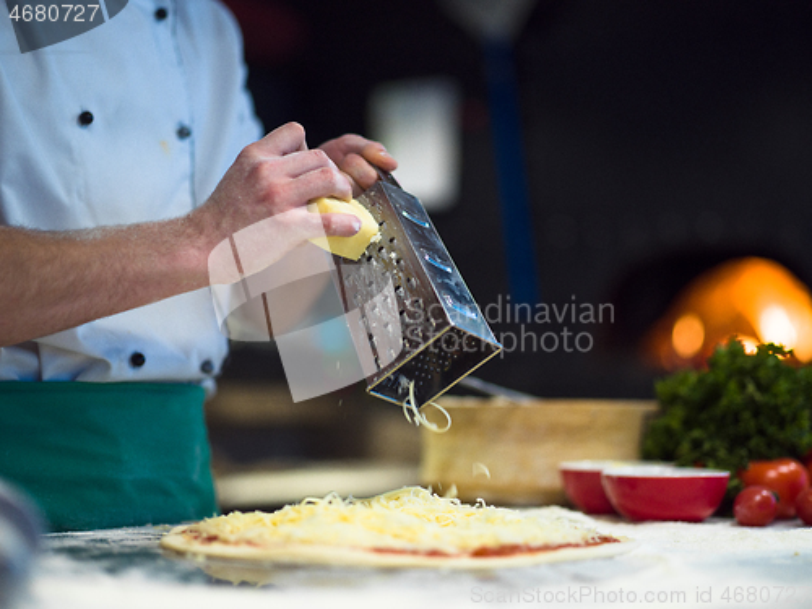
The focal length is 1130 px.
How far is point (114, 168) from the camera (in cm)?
98.1
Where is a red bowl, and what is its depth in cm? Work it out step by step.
Pixel: (665, 491)
Edge pixels: (604, 489), (723, 494)
Apparent size = sqrt((723 - 604)**2 + (494 - 489)**2) = 119 px
Real size ~ 10.4 cm
Depth = focal length * real size / apparent size = 1130 * 10.4 / 119 = 98.8 cm
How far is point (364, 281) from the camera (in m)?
0.878
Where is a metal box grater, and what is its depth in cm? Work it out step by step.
Pixel: (410, 304)
Edge pixels: (382, 174), (434, 398)
Apparent size = sqrt((434 - 382)**2 + (398 - 174)**2) = 230 px
Real size ~ 17.5 cm
Depth = focal length * real size / apparent size = 1130 * 17.5 / 230 = 86.0 cm
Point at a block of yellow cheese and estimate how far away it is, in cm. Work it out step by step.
Pixel: (346, 242)
Edge pixels: (319, 198), (366, 247)
Apparent size = sqrt((366 - 319)**2 + (247 - 198)**2) = 68 px
Real size ~ 5.2 cm
Depth = focal length * real size / apparent size = 1130 * 5.2 / 68 = 86.4 cm
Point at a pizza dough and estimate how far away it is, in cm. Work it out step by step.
Pixel: (395, 533)
Edge pixels: (164, 536), (629, 543)
Apparent size = sqrt((629 - 164)**2 + (543 - 536)**2) = 465 px
Real size ~ 32.9 cm
Depth = focal length * real size / apparent size = 1130 * 32.9 / 465 = 80.0 cm
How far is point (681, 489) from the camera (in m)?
0.980
